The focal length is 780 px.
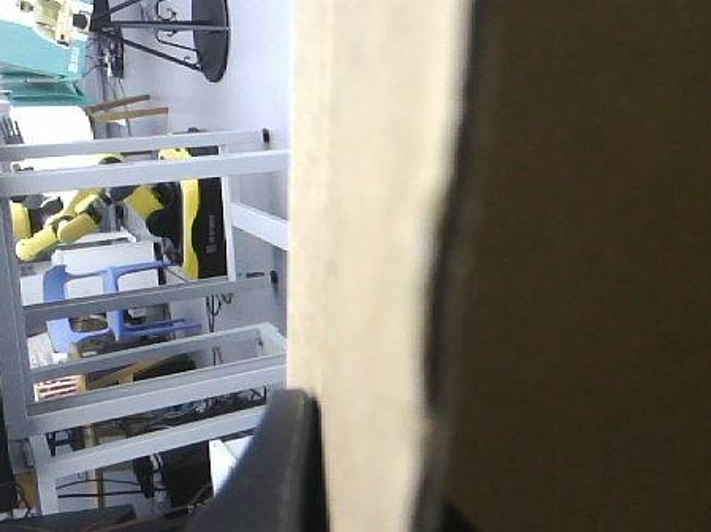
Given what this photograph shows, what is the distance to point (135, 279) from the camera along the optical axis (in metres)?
4.68

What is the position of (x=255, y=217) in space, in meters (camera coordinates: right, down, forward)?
(-0.387, -0.188, 3.017)

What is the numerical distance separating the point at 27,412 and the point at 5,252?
0.42 metres

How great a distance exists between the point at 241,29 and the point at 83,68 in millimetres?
1371

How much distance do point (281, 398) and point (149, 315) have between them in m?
4.54

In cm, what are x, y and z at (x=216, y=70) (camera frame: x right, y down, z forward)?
(-68.8, -96.9, 381.7)

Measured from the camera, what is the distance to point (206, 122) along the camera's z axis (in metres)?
4.07

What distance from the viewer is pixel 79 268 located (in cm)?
455.9

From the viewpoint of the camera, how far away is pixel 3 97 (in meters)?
4.23

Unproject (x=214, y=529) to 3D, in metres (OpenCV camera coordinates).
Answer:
(-0.014, 0.027, 0.079)

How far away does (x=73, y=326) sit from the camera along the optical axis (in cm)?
432.4

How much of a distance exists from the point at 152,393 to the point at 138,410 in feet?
0.19

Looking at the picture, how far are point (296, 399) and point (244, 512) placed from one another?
0.098 ft

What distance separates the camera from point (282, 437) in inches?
3.89

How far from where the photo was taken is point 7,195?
193.8 cm

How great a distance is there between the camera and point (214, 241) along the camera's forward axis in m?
3.71

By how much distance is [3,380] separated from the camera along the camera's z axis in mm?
1986

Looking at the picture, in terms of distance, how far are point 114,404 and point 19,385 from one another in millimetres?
249
